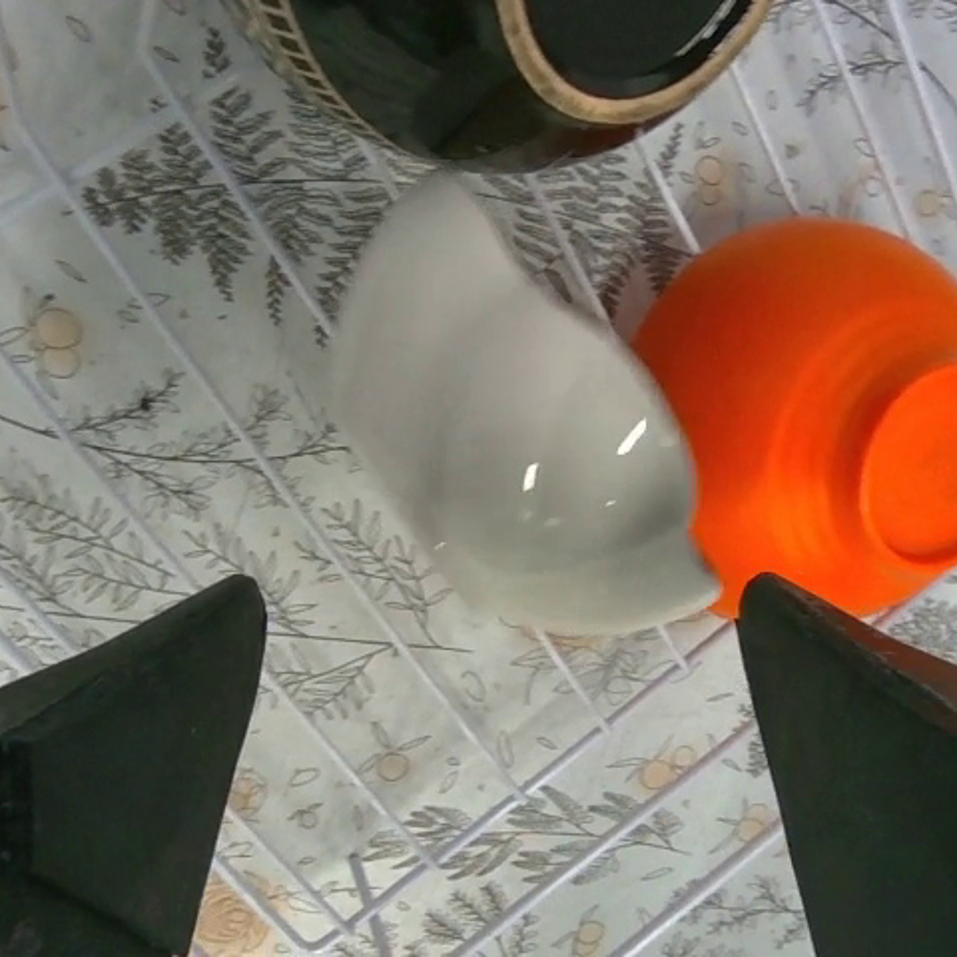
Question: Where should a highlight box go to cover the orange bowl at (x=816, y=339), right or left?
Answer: right

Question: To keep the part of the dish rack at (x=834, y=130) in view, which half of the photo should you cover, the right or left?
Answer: left

